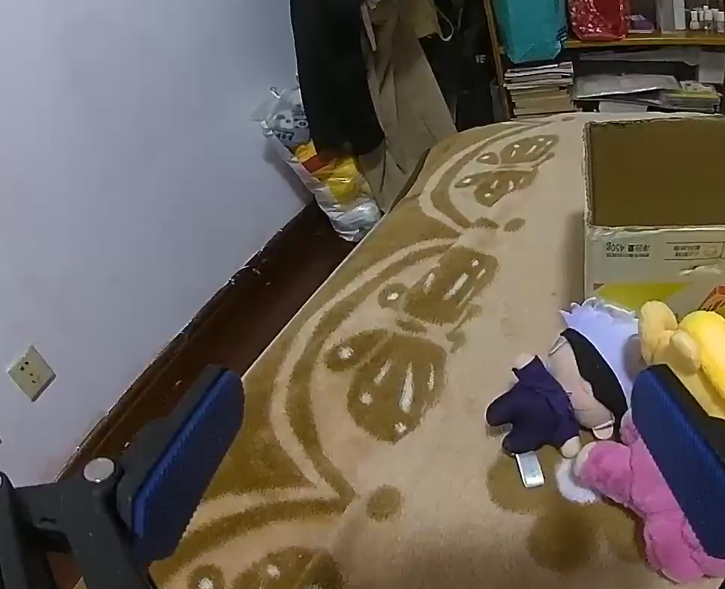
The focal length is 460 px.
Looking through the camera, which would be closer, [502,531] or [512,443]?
[502,531]

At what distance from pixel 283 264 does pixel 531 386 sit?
1.172 m

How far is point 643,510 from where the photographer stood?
180 millimetres

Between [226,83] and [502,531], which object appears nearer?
[502,531]

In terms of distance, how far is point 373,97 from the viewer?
3.762 ft

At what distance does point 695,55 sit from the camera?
0.899 metres

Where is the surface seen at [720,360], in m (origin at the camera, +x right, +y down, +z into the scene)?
(0.152, 0.035, 0.156)

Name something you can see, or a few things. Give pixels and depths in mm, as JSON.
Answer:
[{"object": "yellow plush", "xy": [723, 362], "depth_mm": 155}, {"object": "pink plush", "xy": [648, 504], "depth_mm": 177}, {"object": "wooden shelf", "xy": [645, 42], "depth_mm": 903}]

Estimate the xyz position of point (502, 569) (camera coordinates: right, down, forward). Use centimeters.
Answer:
(6.5, 14.6, 20.4)

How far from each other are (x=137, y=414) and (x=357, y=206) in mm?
820

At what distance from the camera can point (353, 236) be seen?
137.9 centimetres

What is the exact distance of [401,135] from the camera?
1.231m

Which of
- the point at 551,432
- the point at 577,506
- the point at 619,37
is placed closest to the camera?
the point at 577,506

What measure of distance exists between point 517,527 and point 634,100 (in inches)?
48.70

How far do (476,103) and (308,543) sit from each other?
4.107ft

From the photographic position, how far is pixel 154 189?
100.3cm

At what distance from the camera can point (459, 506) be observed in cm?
24.2

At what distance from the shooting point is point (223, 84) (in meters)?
1.093
